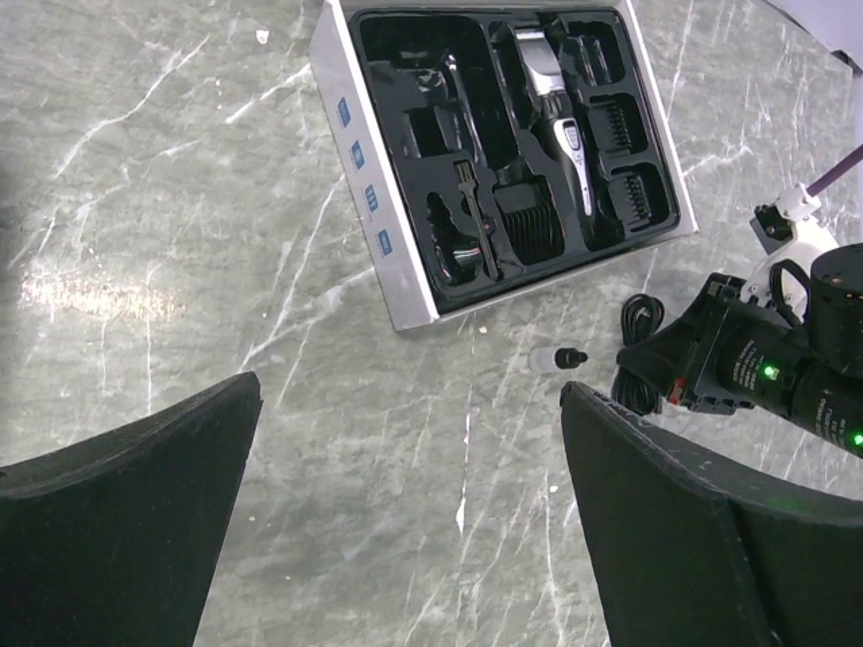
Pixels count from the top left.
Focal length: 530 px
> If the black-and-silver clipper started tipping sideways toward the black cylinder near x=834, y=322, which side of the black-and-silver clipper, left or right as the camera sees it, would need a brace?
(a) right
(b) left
a
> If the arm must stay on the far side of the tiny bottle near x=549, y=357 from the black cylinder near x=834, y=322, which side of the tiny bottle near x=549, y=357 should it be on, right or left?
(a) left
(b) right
a
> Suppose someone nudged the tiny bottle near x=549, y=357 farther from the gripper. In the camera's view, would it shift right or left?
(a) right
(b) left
a
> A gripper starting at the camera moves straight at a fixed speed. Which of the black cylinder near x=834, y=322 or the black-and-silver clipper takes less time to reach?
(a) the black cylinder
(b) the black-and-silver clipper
a
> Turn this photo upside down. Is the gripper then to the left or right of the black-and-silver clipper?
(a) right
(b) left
a
